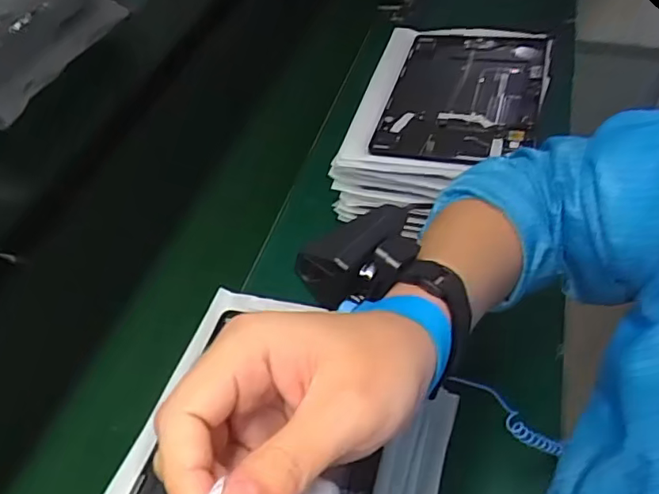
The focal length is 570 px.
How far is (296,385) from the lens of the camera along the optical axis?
0.687 ft

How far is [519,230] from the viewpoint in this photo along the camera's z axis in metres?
0.362

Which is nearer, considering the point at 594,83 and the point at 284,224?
the point at 284,224

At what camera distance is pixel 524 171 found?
0.402 metres

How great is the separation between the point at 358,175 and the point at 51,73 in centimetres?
71.7

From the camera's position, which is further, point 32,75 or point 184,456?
point 32,75

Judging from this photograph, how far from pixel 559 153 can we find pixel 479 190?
0.227ft

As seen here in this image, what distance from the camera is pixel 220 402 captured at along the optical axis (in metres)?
0.196

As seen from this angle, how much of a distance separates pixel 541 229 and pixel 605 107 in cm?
120.4

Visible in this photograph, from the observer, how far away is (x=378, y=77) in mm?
730

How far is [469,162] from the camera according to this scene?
586mm

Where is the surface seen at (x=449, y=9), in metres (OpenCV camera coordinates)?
(0.237, -0.469, 1.127)

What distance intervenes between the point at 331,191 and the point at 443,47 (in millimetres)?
266

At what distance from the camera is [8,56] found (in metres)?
0.963

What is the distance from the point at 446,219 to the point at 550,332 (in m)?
0.366

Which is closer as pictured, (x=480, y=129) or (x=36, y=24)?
(x=480, y=129)

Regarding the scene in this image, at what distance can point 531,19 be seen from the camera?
110.2 cm

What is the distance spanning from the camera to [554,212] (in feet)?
1.256

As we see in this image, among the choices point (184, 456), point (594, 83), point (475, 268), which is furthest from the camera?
point (594, 83)

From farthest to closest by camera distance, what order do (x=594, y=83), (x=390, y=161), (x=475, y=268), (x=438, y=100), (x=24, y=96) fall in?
(x=594, y=83) > (x=24, y=96) > (x=438, y=100) > (x=390, y=161) > (x=475, y=268)

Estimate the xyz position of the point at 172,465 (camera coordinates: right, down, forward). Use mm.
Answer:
(-50, 69, 181)

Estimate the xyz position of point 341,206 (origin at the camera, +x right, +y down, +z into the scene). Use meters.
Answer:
(0.015, -0.049, 0.679)

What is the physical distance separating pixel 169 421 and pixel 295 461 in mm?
43
